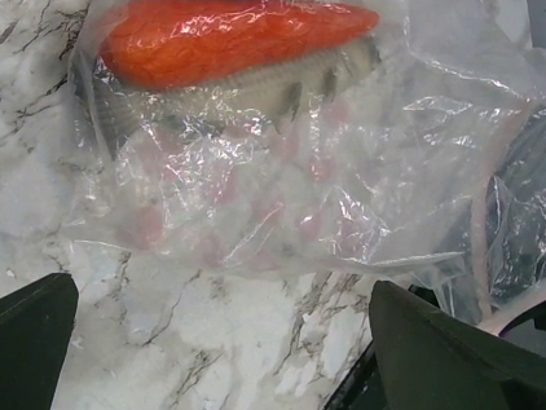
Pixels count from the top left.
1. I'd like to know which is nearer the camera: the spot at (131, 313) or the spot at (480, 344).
The spot at (480, 344).
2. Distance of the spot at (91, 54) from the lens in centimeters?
22 centimeters.
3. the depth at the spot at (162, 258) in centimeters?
26 centimeters.
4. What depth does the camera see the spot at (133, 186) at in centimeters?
24 centimeters.
